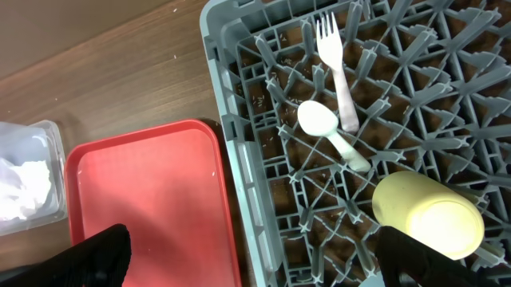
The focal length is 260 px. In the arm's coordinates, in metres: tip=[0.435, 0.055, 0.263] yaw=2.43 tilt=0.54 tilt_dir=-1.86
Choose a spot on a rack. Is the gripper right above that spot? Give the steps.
Rack: at (239, 159)
Where the gripper would land: (300, 181)
Gap right in the image ~ -0.060 m
Gap up in the image ~ 0.029 m
Image right, in the arm's axes = (cos(yaw), sin(yaw)) = (cos(2.43), sin(2.43)) = (-0.757, 0.653)
Image up, in the arm's axes = (-sin(yaw), cos(yaw)) = (-0.653, -0.757)
Move = gap right * image right + gap up * image up = -0.060 * (-0.757, 0.653) + 0.029 * (-0.653, -0.757) = (0.026, -0.061) m
New position = tip + move = (0.435, 0.055) + (0.026, -0.061) = (0.461, -0.006) m
Length of the move = sqrt(0.026**2 + (-0.061)**2) = 0.066 m
Lined up (within 0.02 m)? 0.066 >= 0.02, so no
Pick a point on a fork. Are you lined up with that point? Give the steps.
Fork: at (335, 59)
Where the gripper would land: (300, 181)
Gap right in the image ~ 0.043 m
Gap up in the image ~ 0.136 m
Image right, in the arm's axes = (cos(yaw), sin(yaw)) = (cos(2.43), sin(2.43)) = (-0.757, 0.653)
Image up, in the arm's axes = (-sin(yaw), cos(yaw)) = (-0.653, -0.757)
Move = gap right * image right + gap up * image up = 0.043 * (-0.757, 0.653) + 0.136 * (-0.653, -0.757) = (-0.121, -0.075) m
New position = tip + move = (0.435, 0.055) + (-0.121, -0.075) = (0.314, -0.020) m
Length of the move = sqrt((-0.121)**2 + (-0.075)**2) = 0.142 m
Lined up (within 0.02 m)? 0.142 >= 0.02, so no
